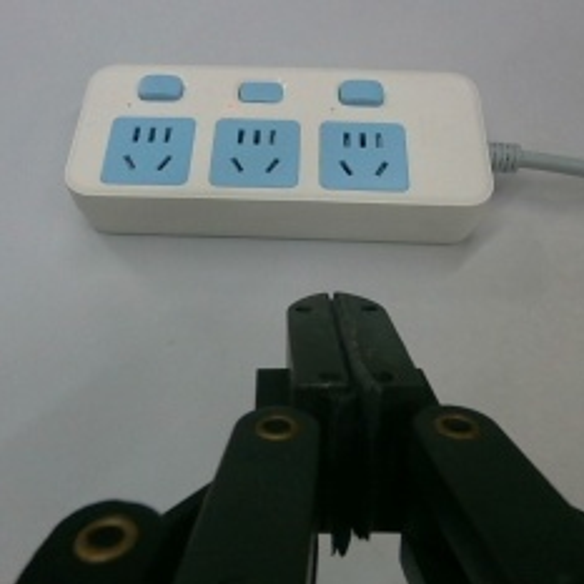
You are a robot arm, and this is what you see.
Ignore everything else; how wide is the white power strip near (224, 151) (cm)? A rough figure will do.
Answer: Around 7 cm, I'd say.
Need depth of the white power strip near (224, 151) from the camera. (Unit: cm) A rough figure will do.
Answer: 22 cm or so.
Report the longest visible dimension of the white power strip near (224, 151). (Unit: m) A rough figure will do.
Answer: Somewhere around 0.17 m.
